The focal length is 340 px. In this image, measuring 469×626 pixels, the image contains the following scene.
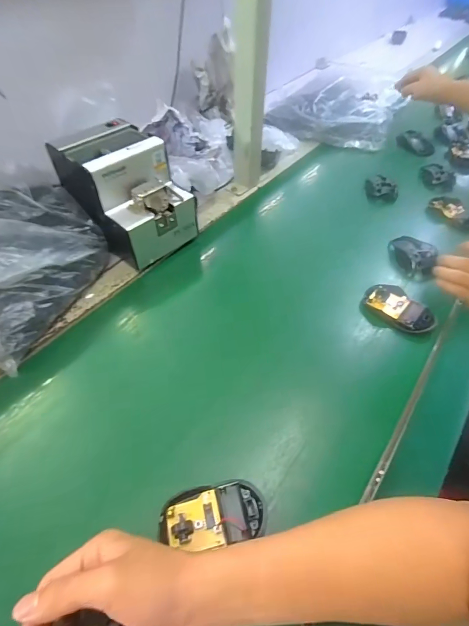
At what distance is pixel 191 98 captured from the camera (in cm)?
78.1

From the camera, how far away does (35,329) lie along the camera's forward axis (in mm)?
433

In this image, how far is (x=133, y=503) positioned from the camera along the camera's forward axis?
23.35 inches

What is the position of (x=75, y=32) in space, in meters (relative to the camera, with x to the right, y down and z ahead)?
(-0.294, -0.519, 0.634)

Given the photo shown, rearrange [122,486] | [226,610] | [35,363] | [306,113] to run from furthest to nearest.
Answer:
1. [306,113]
2. [122,486]
3. [35,363]
4. [226,610]

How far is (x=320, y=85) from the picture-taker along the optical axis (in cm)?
91.2

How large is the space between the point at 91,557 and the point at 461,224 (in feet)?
2.341

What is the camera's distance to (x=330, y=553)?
24.5 cm

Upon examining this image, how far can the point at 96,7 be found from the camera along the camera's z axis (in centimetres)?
63.1

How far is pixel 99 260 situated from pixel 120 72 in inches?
18.22

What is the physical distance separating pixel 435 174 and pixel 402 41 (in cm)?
122.7

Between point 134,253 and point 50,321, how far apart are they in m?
0.147

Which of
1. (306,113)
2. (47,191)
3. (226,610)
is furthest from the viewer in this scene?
(306,113)

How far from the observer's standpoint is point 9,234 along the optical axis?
0.431 metres

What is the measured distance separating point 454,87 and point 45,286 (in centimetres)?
94.9

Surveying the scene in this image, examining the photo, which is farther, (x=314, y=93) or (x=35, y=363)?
(x=314, y=93)

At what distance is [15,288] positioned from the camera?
437 millimetres

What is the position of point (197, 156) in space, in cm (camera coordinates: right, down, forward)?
(-7.4, -31.2, 68.3)

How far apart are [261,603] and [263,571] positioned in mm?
19

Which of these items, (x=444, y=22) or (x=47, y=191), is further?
(x=444, y=22)

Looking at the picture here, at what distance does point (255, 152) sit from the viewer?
0.640 m

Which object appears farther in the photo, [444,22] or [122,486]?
[444,22]

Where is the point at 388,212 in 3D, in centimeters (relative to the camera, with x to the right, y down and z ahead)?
(30.2, -19.8, 67.3)
